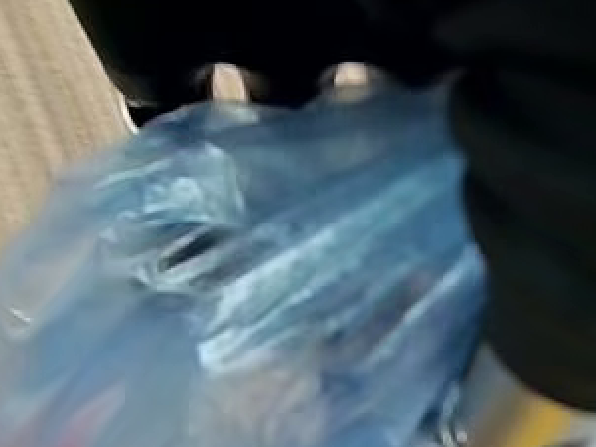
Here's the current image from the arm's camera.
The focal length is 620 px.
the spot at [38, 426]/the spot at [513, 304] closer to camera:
The spot at [513, 304]
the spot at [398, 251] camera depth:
8.8 cm
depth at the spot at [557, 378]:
6.6 cm
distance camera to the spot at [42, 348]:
9.9 cm
